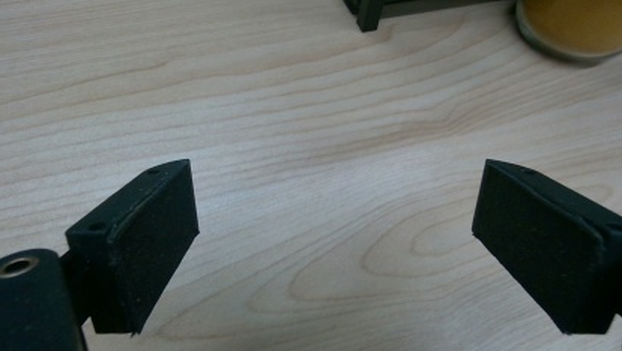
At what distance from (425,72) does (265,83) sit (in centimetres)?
8.9

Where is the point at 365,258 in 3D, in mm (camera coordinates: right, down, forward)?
(21, 32, 127)

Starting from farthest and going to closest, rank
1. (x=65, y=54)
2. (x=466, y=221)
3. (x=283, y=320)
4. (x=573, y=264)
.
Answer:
(x=65, y=54), (x=466, y=221), (x=283, y=320), (x=573, y=264)

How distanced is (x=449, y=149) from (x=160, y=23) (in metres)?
0.17

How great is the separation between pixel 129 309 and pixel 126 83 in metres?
0.13

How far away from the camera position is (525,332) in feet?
0.39

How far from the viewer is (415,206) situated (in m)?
0.14

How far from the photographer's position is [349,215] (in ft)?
0.44

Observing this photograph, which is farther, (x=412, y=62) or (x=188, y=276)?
(x=412, y=62)

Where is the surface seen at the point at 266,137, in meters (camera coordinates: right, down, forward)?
(-0.021, -0.018, 0.151)

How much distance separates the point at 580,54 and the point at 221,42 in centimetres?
20.0

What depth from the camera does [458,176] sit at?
0.15 m

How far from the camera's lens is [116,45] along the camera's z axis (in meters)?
0.17

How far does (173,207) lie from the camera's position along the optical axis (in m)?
0.08

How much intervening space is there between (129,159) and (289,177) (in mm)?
69

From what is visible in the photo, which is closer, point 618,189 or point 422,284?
point 422,284

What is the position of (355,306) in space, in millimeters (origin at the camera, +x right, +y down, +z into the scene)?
(16, 48, 118)

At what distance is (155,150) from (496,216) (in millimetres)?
133

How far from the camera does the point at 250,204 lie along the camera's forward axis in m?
0.13

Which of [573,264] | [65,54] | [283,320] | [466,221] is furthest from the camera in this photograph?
[65,54]

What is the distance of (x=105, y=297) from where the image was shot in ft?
0.21

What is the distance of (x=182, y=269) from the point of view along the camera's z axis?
0.12 meters

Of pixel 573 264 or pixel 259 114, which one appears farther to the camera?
pixel 259 114
